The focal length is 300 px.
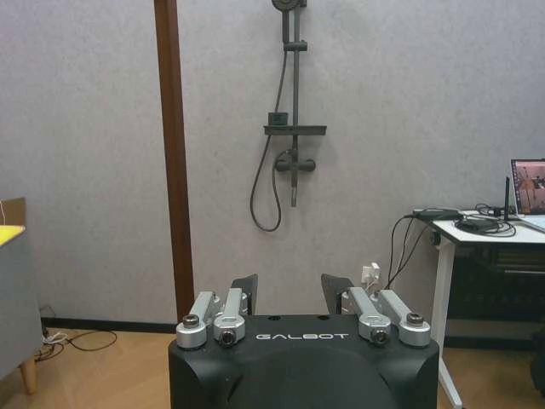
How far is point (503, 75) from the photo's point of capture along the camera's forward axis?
3.901ft

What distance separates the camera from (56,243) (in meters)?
1.475

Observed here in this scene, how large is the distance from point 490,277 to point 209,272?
3.955ft

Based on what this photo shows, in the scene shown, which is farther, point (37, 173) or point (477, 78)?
point (37, 173)

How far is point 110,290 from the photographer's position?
1.501 meters

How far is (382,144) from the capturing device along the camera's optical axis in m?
1.272

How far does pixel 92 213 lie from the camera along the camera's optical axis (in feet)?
4.697

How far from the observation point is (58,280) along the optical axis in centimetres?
151.4

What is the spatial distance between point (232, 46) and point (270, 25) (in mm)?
180

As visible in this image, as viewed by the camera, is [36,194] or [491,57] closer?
[491,57]

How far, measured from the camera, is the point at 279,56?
48.93 inches

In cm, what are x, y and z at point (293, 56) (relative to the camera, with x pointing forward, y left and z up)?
(123.2, -12.1, 61.9)

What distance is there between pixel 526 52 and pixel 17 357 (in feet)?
7.396

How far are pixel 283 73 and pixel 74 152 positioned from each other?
1023 millimetres

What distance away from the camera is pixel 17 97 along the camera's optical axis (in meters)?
1.358

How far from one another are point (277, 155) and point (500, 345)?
1.410 meters

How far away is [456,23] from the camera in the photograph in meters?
1.169

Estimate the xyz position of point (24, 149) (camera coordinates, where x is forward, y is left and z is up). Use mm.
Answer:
(1400, 1140, 267)

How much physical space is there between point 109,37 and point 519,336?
233.7cm

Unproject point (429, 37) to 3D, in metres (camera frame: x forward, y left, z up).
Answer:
(1.185, -0.666, 0.678)

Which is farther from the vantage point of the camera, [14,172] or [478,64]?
[14,172]
